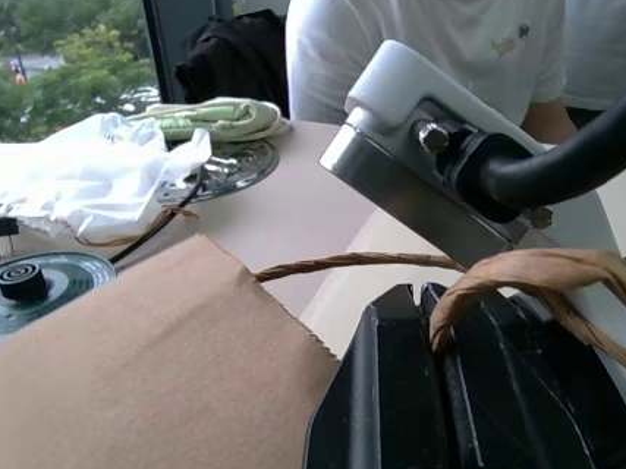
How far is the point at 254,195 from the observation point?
1.837ft

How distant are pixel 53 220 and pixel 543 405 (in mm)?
470

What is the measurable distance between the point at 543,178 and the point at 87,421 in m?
0.094

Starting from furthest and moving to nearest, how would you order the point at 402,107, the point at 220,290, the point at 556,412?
the point at 220,290
the point at 402,107
the point at 556,412

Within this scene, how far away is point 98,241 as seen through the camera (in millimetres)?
469

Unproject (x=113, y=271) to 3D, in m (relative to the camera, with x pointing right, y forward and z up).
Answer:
(-0.143, 0.430, -0.028)

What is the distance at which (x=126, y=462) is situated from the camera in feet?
0.339

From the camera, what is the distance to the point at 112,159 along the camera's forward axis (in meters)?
0.522

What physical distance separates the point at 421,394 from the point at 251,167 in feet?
1.846

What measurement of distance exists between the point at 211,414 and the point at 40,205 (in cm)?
42.6

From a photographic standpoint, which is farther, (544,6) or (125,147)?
(544,6)

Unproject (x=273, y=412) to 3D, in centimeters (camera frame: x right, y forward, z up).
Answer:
(-0.7, 10.5, -3.3)

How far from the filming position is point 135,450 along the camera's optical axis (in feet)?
0.344

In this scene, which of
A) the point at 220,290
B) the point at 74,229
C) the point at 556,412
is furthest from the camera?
the point at 74,229

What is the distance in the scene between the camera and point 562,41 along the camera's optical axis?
864mm

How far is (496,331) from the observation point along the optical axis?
0.238 ft

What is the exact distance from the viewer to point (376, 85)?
0.327 ft

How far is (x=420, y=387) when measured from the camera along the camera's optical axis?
0.064m

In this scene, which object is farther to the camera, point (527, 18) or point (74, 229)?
point (527, 18)

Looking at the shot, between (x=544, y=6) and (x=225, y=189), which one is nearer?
(x=225, y=189)

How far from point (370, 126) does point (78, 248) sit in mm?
414

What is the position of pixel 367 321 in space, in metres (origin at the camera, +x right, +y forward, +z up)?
(0.007, 0.078, -0.012)

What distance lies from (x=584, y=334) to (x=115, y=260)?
42.0 centimetres
